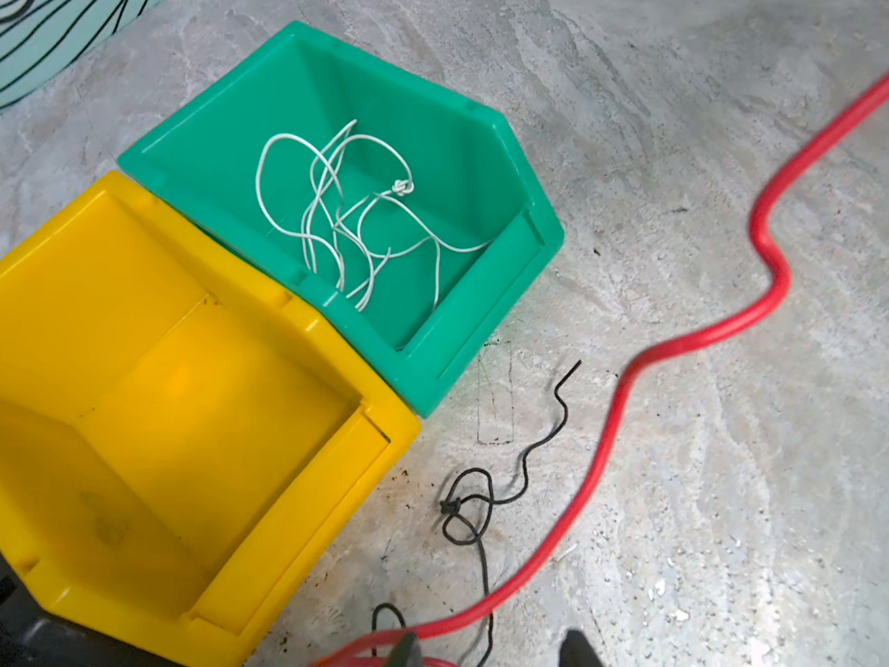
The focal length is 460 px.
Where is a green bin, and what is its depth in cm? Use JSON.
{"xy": [466, 168], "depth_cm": 23.6}
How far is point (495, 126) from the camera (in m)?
0.209
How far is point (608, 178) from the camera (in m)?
0.294
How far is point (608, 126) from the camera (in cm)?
31.2
